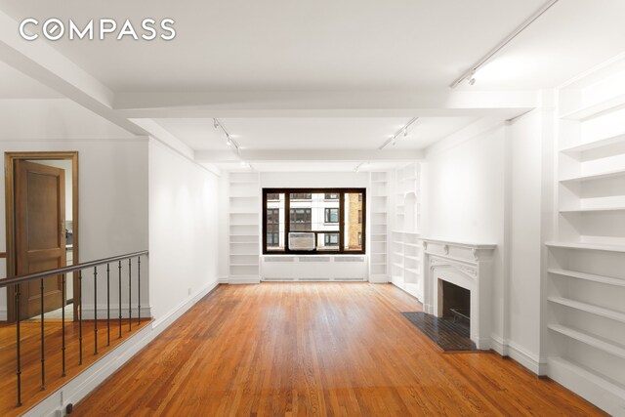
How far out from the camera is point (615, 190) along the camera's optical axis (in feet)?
9.30

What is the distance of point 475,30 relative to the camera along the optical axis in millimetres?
2264

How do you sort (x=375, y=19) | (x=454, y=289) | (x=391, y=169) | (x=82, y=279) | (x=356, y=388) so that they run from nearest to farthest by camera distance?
(x=375, y=19)
(x=356, y=388)
(x=82, y=279)
(x=454, y=289)
(x=391, y=169)

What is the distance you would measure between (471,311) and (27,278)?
438 cm

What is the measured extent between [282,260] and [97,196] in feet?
16.0

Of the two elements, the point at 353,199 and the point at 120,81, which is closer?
the point at 120,81

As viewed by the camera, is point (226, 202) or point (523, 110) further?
point (226, 202)

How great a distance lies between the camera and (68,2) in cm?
195

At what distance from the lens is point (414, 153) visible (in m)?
6.04

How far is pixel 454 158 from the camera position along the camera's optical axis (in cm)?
493

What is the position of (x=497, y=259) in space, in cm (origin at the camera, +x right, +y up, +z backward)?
(210, -58, -387)

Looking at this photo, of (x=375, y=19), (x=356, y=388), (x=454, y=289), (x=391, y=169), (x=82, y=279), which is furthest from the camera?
(x=391, y=169)

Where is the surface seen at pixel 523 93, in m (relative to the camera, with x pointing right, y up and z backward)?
(2.06, 1.12, -3.31)

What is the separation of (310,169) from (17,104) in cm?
534

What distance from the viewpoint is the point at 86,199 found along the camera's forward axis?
4262mm

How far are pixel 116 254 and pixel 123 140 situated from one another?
1444mm

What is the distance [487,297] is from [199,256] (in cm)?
497

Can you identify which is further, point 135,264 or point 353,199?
point 353,199

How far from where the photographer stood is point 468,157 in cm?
454

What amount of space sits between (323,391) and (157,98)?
312 centimetres

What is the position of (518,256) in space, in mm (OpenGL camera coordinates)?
(2162, -503, -3574)

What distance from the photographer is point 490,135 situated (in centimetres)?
402

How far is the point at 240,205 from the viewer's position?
8.41 m
